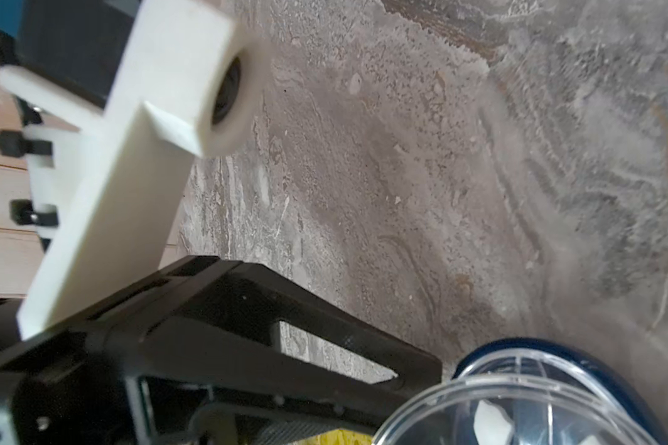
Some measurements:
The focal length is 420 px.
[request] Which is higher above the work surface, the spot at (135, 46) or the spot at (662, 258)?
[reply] the spot at (135, 46)
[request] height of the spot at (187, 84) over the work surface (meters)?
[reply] 0.099 m
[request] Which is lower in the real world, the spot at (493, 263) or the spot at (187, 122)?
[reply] the spot at (493, 263)
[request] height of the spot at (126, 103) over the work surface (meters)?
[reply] 0.110 m
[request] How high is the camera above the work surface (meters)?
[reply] 0.125 m
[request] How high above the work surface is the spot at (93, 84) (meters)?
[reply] 0.116 m
